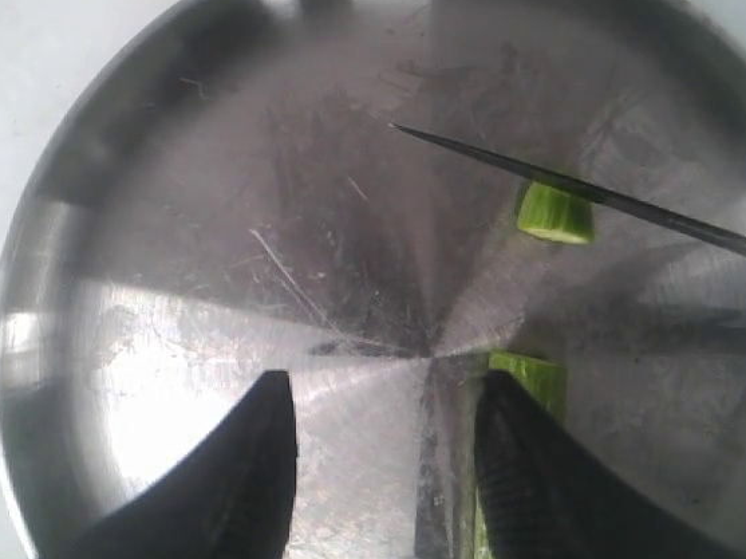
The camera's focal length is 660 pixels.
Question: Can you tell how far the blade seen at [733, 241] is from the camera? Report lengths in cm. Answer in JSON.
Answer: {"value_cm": 20.6}

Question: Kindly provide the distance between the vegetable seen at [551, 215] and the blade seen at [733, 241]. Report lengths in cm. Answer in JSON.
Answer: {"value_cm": 6.0}

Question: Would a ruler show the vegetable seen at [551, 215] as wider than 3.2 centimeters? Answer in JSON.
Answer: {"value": false}

